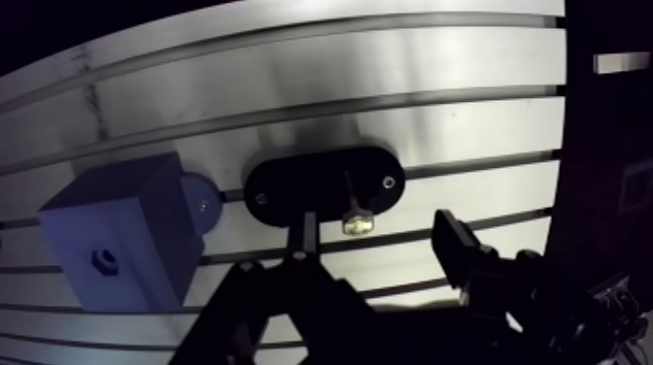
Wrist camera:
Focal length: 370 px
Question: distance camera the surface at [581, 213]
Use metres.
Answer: 1.38

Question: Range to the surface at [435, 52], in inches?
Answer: 8

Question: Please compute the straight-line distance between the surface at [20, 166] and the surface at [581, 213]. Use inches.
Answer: 74

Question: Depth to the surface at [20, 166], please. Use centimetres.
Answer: 24

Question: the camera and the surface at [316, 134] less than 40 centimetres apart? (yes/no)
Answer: Yes

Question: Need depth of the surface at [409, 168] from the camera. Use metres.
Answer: 0.25

